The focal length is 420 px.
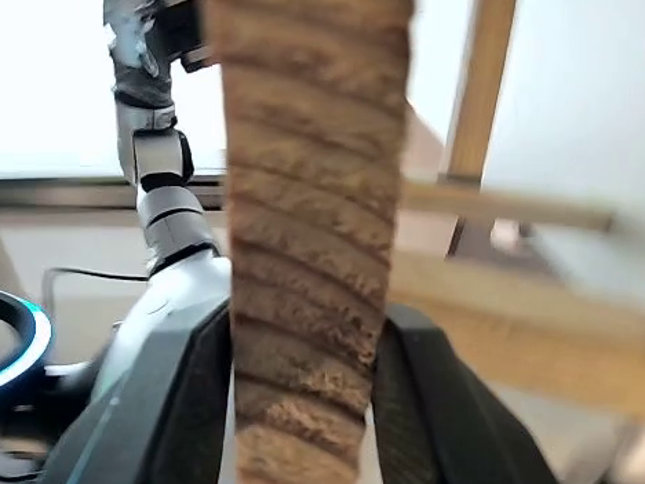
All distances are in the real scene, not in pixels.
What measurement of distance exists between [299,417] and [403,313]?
0.032 metres

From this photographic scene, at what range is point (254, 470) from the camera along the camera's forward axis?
8.9 centimetres

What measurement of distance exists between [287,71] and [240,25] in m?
0.011

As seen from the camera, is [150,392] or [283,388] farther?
[283,388]

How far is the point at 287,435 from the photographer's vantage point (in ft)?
0.287

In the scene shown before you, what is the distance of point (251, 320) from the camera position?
0.083 metres

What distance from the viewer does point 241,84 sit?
0.079 m

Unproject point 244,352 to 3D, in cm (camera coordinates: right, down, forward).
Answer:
(-1.6, 2.3, 8.4)

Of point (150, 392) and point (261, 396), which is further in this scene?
point (261, 396)

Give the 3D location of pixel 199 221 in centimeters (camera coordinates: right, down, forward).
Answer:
(-11.0, -1.8, 37.4)

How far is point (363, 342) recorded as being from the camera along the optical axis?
0.083 meters

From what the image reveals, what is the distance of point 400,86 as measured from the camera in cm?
8.0

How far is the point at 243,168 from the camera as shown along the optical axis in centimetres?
8.0

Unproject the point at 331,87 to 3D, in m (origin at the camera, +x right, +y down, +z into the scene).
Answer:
(0.002, -0.028, 0.079)

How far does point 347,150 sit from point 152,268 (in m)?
0.295

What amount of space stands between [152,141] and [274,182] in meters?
0.391

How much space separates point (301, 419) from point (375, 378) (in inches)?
0.75

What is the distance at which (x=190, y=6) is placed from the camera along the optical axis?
349 millimetres

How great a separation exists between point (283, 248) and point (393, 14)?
0.150 feet

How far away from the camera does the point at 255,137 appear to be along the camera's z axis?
0.079 meters
